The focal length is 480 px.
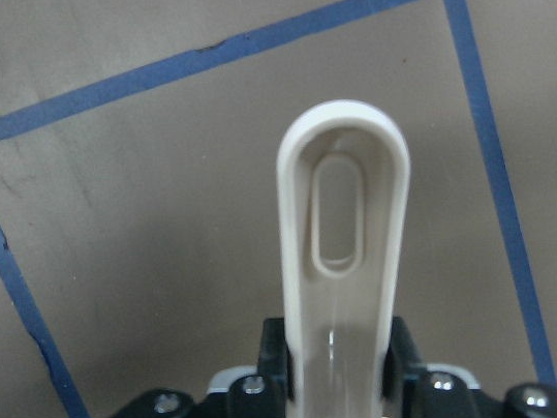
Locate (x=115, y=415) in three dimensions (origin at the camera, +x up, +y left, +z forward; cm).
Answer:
(-4.2, 3.3, 9.9)

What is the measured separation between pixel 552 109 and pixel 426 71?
0.06 m

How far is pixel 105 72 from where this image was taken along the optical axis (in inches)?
8.73

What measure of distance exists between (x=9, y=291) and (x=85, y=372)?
5.4 cm

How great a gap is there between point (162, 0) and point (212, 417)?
18.0 centimetres

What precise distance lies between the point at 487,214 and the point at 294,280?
0.438ft

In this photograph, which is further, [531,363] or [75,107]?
[531,363]

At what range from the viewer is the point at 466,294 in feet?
0.79

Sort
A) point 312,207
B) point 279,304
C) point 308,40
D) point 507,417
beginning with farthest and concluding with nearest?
point 279,304 > point 308,40 > point 312,207 > point 507,417

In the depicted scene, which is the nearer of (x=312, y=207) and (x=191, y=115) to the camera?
(x=312, y=207)

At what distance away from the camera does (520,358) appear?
246 mm

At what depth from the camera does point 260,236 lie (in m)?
0.23

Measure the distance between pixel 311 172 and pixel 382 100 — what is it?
0.09 meters

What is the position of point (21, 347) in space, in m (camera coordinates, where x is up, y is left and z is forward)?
(-0.069, 0.128, 0.244)

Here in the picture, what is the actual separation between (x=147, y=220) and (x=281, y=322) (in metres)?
0.11

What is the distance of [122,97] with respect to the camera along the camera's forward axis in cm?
22.4

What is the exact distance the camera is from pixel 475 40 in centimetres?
22.0

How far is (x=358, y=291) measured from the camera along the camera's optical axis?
158 mm

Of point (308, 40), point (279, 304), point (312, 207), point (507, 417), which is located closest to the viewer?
point (507, 417)

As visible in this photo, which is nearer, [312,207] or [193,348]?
[312,207]

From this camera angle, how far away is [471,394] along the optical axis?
0.10m

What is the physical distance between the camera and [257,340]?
0.24 m

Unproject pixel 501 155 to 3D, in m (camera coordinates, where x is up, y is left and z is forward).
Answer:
(0.026, -0.107, 0.228)
